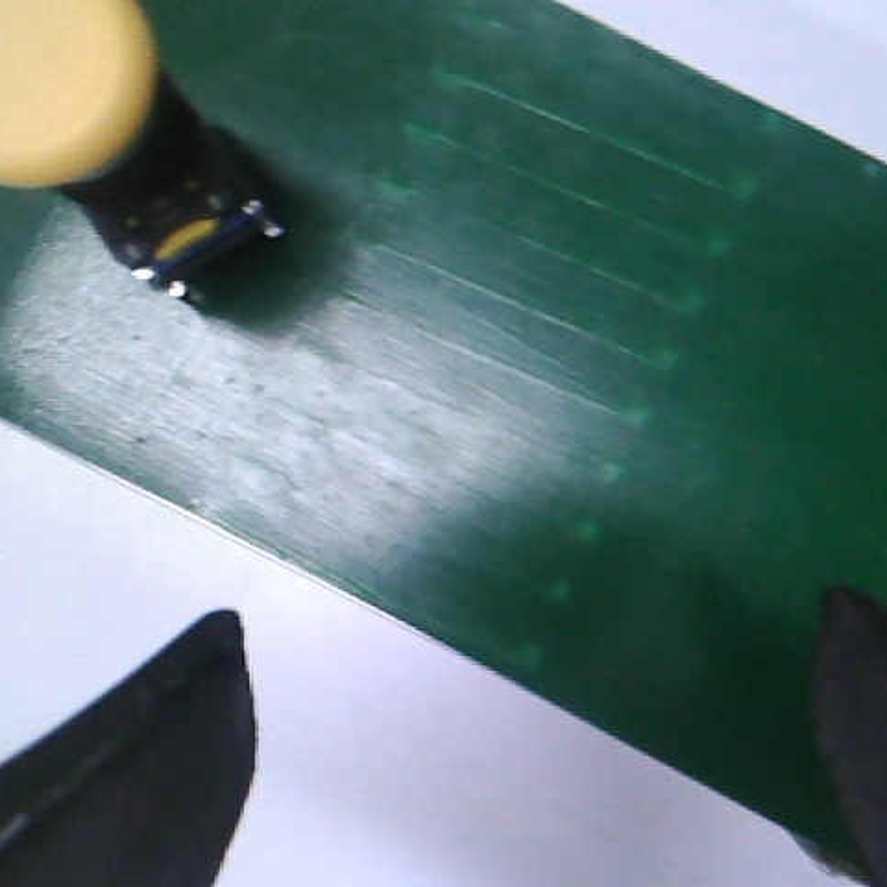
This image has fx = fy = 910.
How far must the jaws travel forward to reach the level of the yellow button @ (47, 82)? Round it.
Around 0.05 metres to go.
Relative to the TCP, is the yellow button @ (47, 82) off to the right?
no
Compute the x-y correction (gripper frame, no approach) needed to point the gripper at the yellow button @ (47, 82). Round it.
It's 0.07 metres to the left and 0.07 metres up.
